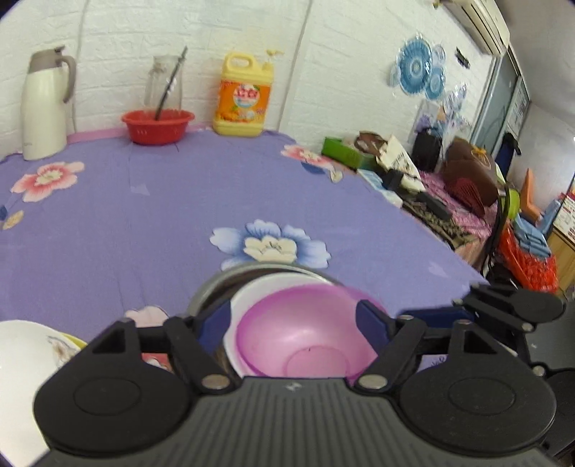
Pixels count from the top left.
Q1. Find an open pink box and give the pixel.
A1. I can't tell, because I don't see any open pink box.

Q2. Does this frame include the white bowl? Write 1 for yes and 0 for no.
A2. 1

Q3. At which pixel can you see the steel bowl, and how far away, in metres?
A3. x=212, y=287, 0.18 m

